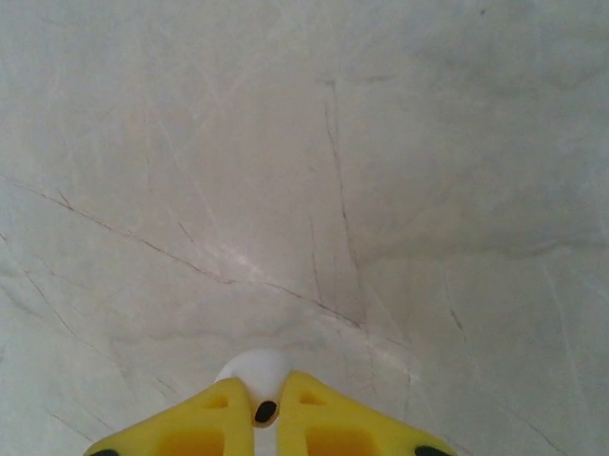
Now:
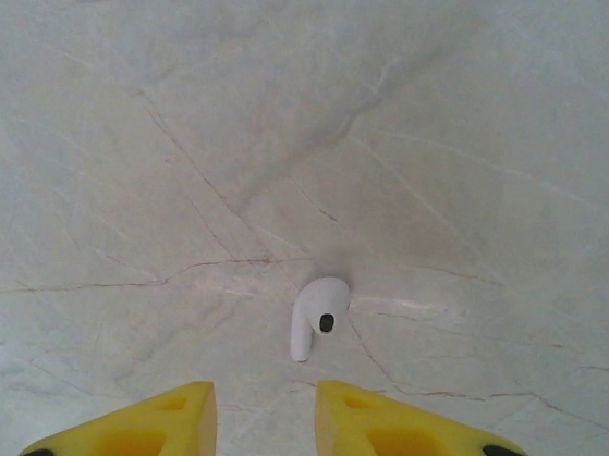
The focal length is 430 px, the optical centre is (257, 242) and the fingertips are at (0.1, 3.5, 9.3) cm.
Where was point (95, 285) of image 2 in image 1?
[145, 243]
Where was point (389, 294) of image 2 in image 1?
[466, 422]
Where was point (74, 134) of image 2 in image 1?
[221, 81]
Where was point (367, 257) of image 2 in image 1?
[469, 379]
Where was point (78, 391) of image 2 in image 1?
[65, 327]
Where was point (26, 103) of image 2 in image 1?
[184, 18]
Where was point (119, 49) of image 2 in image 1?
[336, 22]
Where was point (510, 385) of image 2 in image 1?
out of view
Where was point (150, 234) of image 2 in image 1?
[243, 229]
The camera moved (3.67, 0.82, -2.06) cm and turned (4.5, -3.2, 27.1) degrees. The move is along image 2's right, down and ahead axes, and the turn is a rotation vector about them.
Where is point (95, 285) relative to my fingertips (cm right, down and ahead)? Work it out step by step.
In image 1: (145, 243)
Lens distortion: small
Without the rotation = (145, 243) rotated by (-4.5, 3.2, -27.1) degrees = (189, 321)
Parallax in x = 189 - 95 = 94 px
Pixels from centre = 189 - 257 = -68 px
Depth = (focal length × move right - pixels from centre × move ahead) / parallax = (430 × 3.67 - (-68) × (-2.06)) / 94 = (1578.1 - 140.08) / 94 = 1438.02 / 94 = 15.3 cm
Right of the camera = (x - centre x) × depth / focal length = (95 - 257) × 15.3 / 430 = -5.8 cm
Down from the camera = (y - centre y) × depth / focal length = (285 - 242) × 15.3 / 430 = 1.5 cm
From the fingertips = (right, down, depth) - fingertips = (-5.8, 1.5, 15.3) - (0.1, 3.5, 9.3) = (-5.9, -2.0, 6.0) cm
Between the fingers? no
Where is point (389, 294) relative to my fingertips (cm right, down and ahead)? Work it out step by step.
In image 1: (466, 422)
Lens distortion: small
Without the rotation = (466, 422) rotated by (-4.5, 3.2, -27.1) degrees = (574, 339)
Parallax in x = 574 - 389 = 185 px
Pixels from centre = 574 - 257 = 317 px
Depth = (focal length × move right - pixels from centre × move ahead) / parallax = (430 × 3.67 - 317 × (-2.06)) / 185 = (1578.1 - (-653.02)) / 185 = 2231.12 / 185 = 12.1 cm
Right of the camera = (x - centre x) × depth / focal length = (389 - 257) × 12.1 / 430 = 3.7 cm
Down from the camera = (y - centre y) × depth / focal length = (294 - 242) × 12.1 / 430 = 1.5 cm
From the fingertips = (right, down, depth) - fingertips = (3.7, 1.5, 12.1) - (0.1, 3.5, 9.3) = (3.6, -2.0, 2.8) cm
Between the fingers? no
